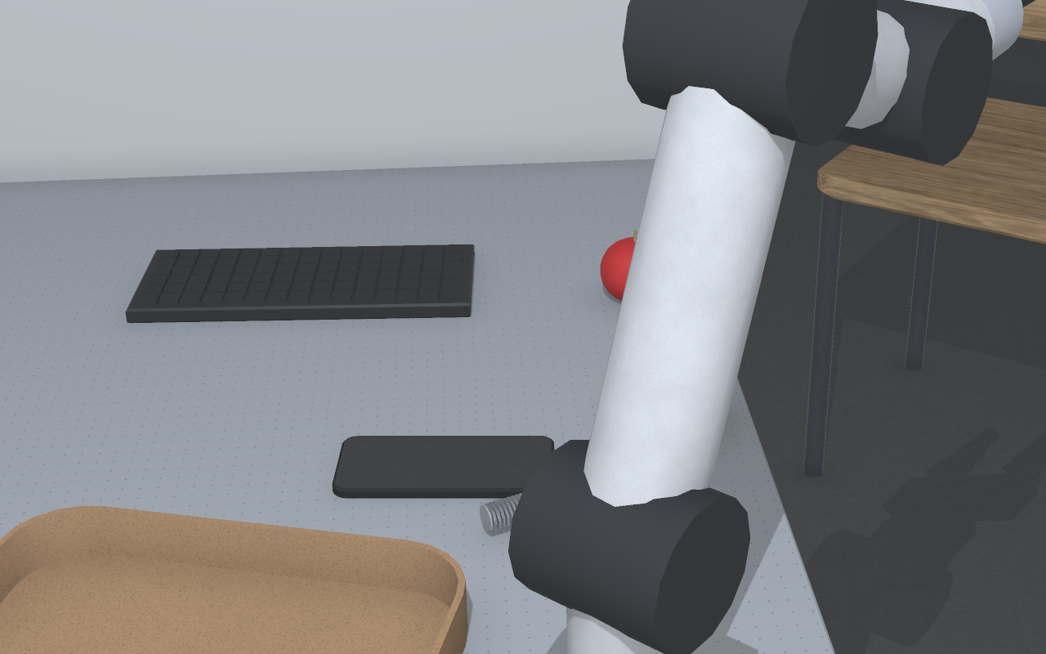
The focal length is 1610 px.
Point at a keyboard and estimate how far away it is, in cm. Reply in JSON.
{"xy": [305, 284], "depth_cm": 143.2}
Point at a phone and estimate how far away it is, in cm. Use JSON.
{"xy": [438, 466], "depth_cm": 116.9}
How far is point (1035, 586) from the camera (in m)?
2.056
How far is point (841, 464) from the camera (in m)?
2.327
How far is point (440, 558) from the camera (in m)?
1.017
